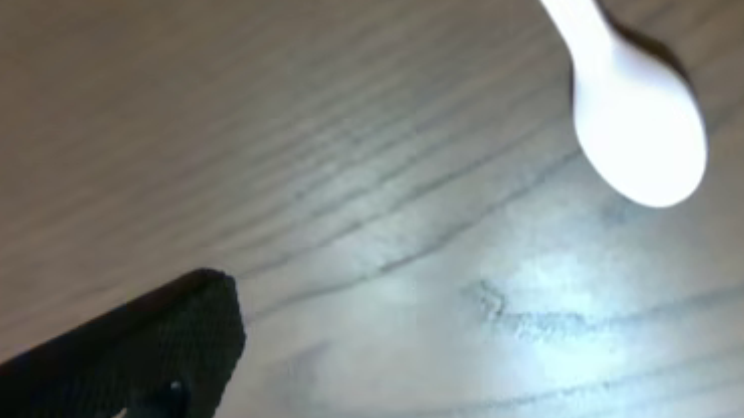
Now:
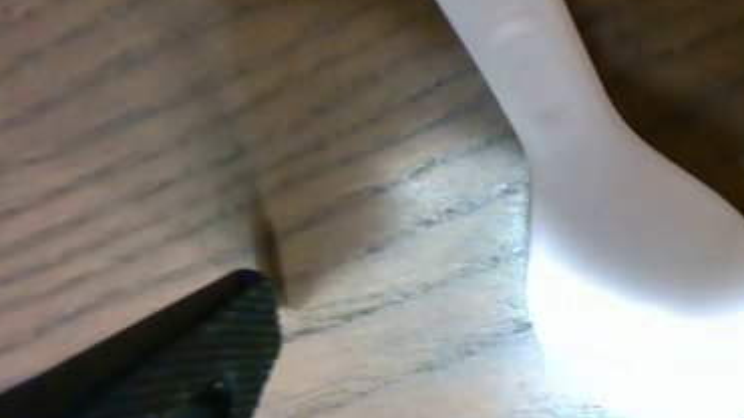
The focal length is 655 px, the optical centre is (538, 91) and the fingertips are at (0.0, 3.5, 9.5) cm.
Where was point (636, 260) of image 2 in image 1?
[628, 94]
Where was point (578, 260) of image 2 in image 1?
[600, 98]
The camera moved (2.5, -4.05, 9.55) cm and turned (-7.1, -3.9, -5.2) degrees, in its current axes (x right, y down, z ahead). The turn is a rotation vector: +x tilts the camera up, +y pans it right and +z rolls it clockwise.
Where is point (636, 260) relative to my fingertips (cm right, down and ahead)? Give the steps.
In image 1: (628, 94)
Lens distortion: small
Corrected for the turn = (628, 94) rotated by (7.1, 3.9, 5.2) degrees = (678, 22)
Parallax in y = 22 - 260 = -238 px
Pixels from centre = 22 - 91 = -69 px
Depth = (focal length * move down - pixels from centre * move ahead) / parallax = (655 * (-4.05) - (-69) * 9.55) / (-238) = (-2652.75 - (-658.95)) / (-238) = -1993.8 / (-238) = 8.4 cm
Right of the camera = (x - centre x) * depth / focal length = (636 - 538) * 8.4 / 655 = 1.3 cm
Down from the camera = (y - centre y) * depth / focal length = (260 - 91) * 8.4 / 655 = 2.2 cm
From the fingertips = (right, down, depth) - fingertips = (1.3, 2.2, 8.4) - (0.0, 3.5, 9.5) = (1.3, -1.3, -1.1) cm
Would closing now pinch that exact spot? maybe
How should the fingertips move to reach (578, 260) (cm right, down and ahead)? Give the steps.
In image 1: (600, 98)
Lens distortion: small
Corrected for the turn = (600, 98) rotated by (7.1, 3.9, 5.2) degrees = (649, 24)
Parallax in y = 24 - 260 = -236 px
Pixels from centre = 24 - 91 = -67 px
Depth = (focal length * move down - pixels from centre * move ahead) / parallax = (655 * (-4.05) - (-67) * 9.55) / (-236) = (-2652.75 - (-639.85)) / (-236) = -2012.9 / (-236) = 8.5 cm
Right of the camera = (x - centre x) * depth / focal length = (578 - 538) * 8.5 / 655 = 0.5 cm
Down from the camera = (y - centre y) * depth / focal length = (260 - 91) * 8.5 / 655 = 2.2 cm
From the fingertips = (right, down, depth) - fingertips = (0.5, 2.2, 8.5) - (0.0, 3.5, 9.5) = (0.5, -1.3, -1.0) cm
Would closing now pinch that exact spot? maybe
